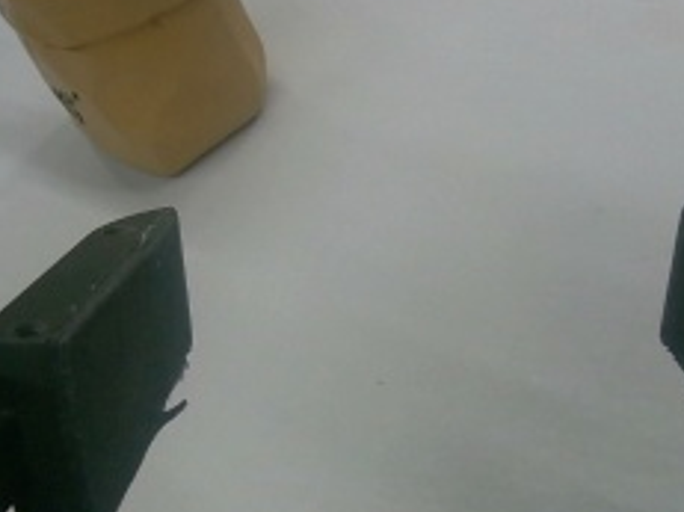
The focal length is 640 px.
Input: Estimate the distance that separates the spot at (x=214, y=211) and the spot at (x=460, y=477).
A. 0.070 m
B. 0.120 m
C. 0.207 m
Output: B
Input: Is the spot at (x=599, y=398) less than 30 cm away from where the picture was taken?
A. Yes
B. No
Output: A
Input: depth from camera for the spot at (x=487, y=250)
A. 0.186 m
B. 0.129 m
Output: A
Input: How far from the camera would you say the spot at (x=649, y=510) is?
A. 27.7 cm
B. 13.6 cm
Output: B
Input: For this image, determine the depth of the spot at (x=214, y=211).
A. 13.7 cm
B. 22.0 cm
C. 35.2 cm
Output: B
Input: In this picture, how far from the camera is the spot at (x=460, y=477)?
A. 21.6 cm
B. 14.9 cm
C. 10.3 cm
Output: B
